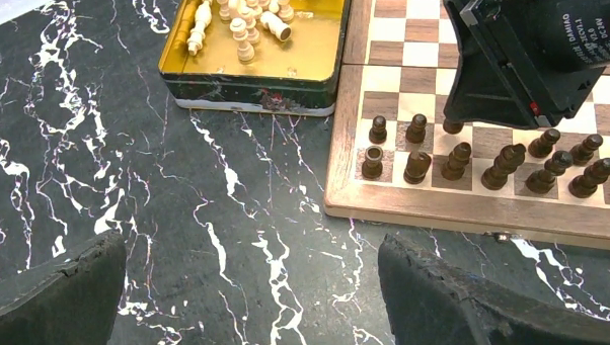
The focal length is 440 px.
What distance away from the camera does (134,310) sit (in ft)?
1.186

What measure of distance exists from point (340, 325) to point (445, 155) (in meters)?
0.162

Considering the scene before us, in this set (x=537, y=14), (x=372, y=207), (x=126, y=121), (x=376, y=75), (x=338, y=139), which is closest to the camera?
(x=537, y=14)

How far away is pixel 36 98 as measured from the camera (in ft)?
1.557

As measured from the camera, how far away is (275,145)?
1.381ft

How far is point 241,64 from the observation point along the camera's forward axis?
46.5 centimetres

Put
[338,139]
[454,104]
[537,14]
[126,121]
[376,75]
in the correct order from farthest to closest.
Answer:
[126,121]
[376,75]
[338,139]
[454,104]
[537,14]

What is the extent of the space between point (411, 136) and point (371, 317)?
0.152 m

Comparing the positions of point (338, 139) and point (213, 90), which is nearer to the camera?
point (338, 139)

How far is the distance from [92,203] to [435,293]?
1.270 feet

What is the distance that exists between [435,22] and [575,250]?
23.3 cm

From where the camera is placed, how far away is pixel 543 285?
348 mm

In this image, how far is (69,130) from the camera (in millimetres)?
451

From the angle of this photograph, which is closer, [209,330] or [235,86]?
[209,330]

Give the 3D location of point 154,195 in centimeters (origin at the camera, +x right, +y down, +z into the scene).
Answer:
(-14.5, 2.2, 40.8)

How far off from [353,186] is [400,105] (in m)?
0.088

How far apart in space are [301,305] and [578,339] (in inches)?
12.05

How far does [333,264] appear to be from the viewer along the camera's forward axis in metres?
0.367

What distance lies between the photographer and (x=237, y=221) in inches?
15.38

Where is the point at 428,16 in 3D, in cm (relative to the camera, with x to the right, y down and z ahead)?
(11.7, -15.0, 44.1)

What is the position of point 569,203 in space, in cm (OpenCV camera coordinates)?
(19.8, 2.4, 34.9)

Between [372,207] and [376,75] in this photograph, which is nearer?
[372,207]

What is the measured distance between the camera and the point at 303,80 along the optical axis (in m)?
0.384
